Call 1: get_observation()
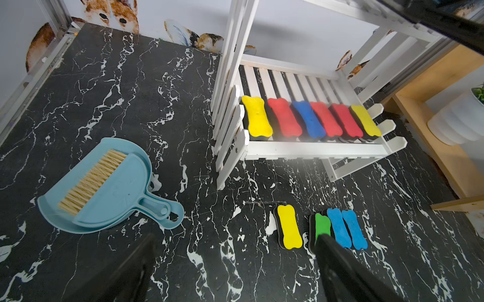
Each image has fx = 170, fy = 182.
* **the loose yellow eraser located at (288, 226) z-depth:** 31.5 cm
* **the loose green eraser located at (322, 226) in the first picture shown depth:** 33.2 cm
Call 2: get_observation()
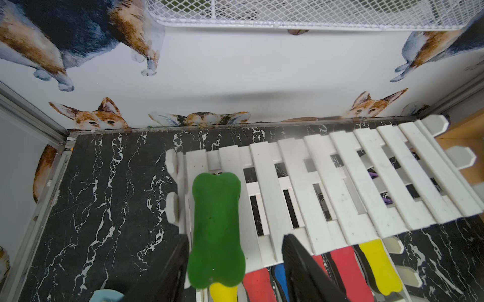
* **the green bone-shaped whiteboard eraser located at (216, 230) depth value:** 11.5 cm
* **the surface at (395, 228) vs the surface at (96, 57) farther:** the surface at (96, 57)
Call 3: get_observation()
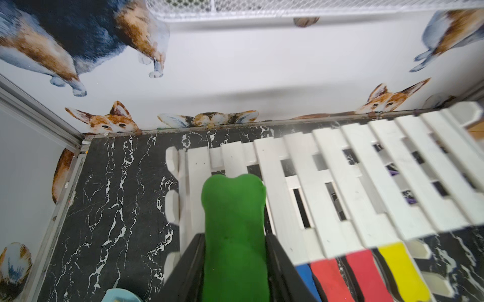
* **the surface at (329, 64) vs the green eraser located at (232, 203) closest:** the green eraser located at (232, 203)
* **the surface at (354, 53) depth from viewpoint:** 36.5 cm
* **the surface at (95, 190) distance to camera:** 42.0 cm
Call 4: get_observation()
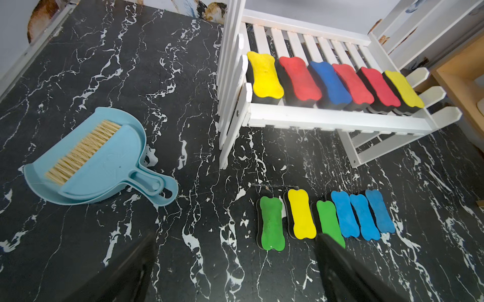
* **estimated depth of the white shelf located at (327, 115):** 20.0 cm
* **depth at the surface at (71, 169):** 23.7 cm
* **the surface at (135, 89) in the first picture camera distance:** 39.2 cm
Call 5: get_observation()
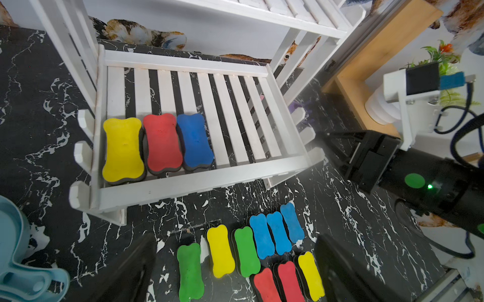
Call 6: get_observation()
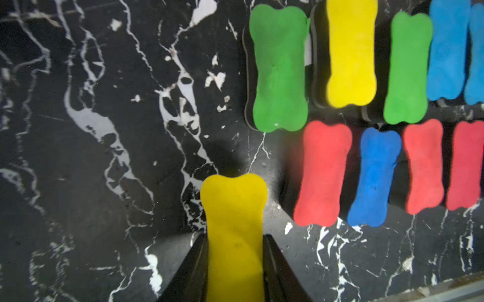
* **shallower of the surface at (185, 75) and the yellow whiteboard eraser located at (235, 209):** the yellow whiteboard eraser located at (235, 209)
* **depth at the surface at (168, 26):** 10.8 cm
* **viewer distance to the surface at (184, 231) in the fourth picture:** 24.3 cm
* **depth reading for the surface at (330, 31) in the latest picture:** 10.9 cm
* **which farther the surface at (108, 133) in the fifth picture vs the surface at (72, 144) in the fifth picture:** the surface at (72, 144) in the fifth picture
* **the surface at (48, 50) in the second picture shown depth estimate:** 29.9 cm
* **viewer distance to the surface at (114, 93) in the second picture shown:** 39.5 cm
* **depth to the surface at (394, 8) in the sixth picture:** 13.5 cm
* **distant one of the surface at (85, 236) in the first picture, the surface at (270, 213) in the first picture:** the surface at (270, 213) in the first picture
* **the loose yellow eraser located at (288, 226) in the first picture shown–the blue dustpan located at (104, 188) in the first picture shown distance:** 31.9 cm
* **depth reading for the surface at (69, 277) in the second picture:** 33.1 cm
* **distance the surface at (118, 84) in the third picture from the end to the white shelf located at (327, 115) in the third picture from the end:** 36.8 cm
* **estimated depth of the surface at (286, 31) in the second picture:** 31.7 cm
